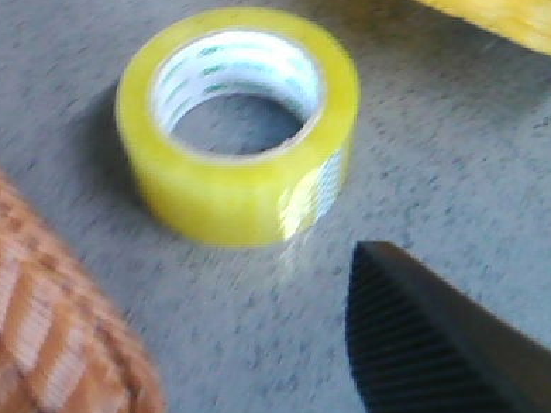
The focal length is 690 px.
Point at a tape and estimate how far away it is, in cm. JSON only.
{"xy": [252, 199], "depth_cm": 29.6}
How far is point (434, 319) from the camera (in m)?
0.088
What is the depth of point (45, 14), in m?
0.444
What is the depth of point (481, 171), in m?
0.332
